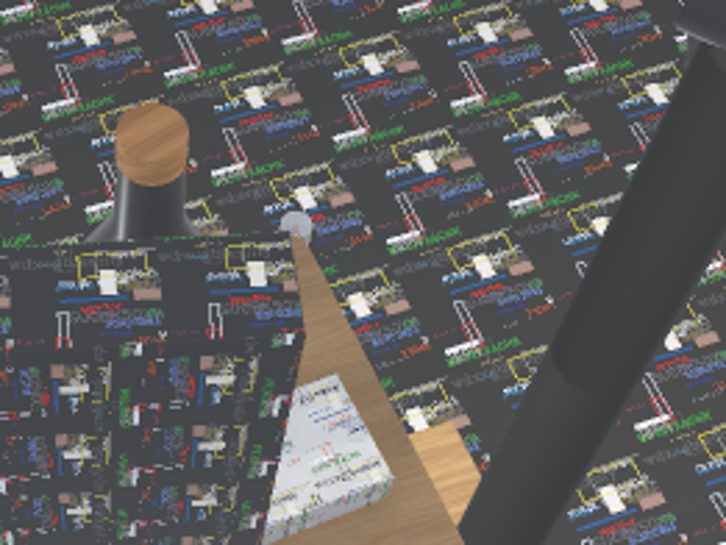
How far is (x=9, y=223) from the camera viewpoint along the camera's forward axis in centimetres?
225.1

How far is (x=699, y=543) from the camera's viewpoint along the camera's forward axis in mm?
2127

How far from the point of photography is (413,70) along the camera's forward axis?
8.197 ft

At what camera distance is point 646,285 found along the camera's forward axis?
90.8 centimetres
